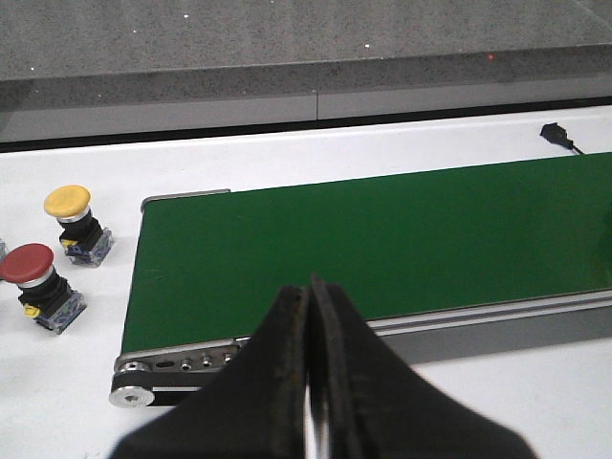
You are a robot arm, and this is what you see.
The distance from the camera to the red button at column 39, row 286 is 368 mm.
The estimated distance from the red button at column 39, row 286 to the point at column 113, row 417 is 115 mm.
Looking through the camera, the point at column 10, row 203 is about 522 mm away.
